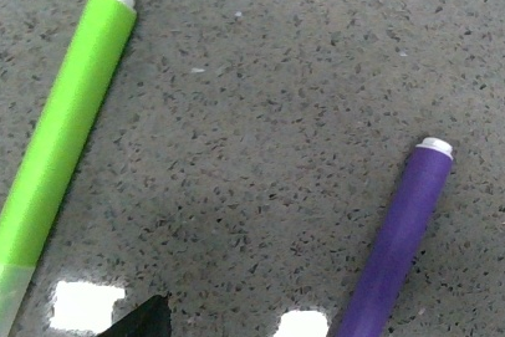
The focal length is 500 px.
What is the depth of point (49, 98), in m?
0.155
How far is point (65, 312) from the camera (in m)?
0.162
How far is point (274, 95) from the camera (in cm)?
18.1
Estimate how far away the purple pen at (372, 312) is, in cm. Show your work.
Physical span ≈ 1.5 cm
Edge pixels: (348, 303), (387, 319)
Apparent span = √((387 - 348)² + (319 - 303)²) = 42 px
Distance from the camera = focal length · physical span / apparent span = 500 · 1.5 / 42 = 17.9 cm
